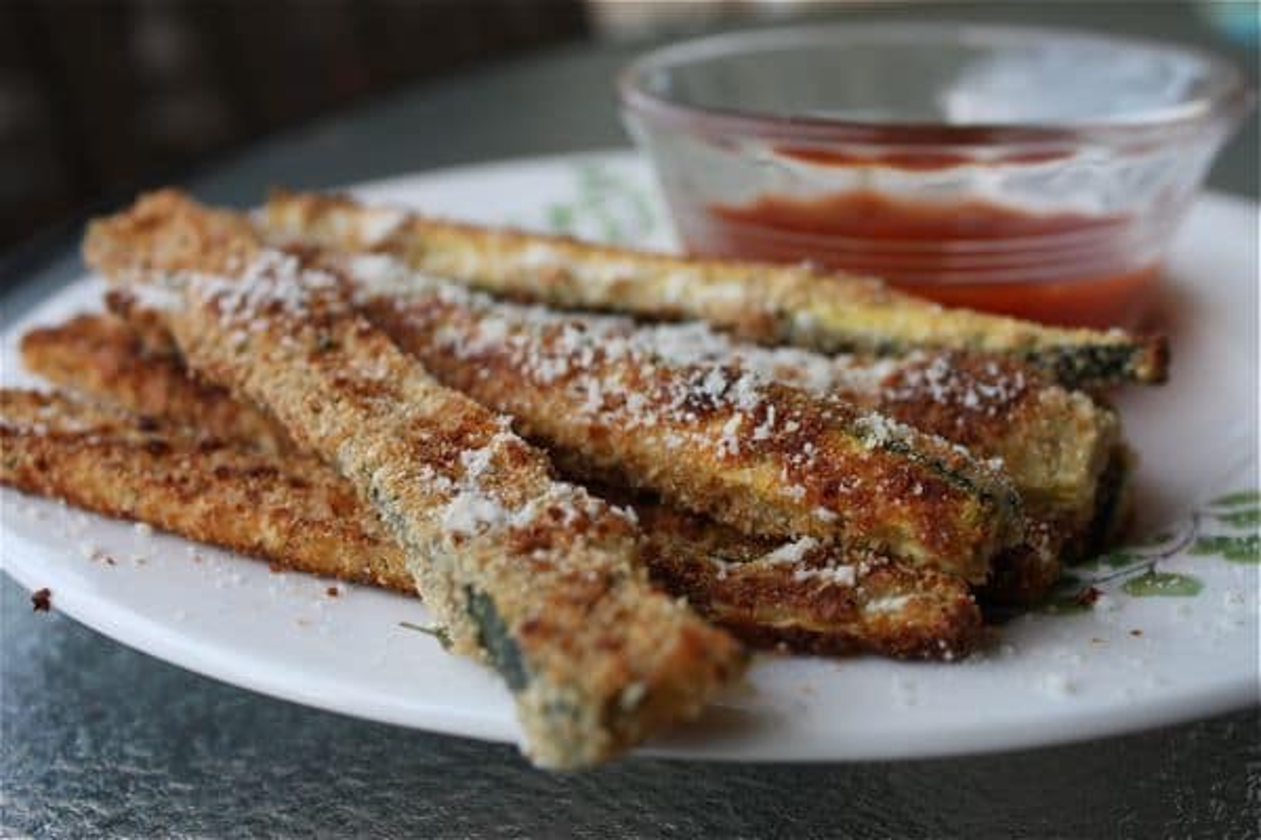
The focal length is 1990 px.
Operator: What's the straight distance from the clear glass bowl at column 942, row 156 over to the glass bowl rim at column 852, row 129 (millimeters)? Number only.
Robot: 14
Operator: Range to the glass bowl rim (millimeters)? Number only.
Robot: 289
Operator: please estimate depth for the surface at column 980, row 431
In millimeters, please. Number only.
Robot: 236
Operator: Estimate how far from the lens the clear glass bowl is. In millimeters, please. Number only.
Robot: 288
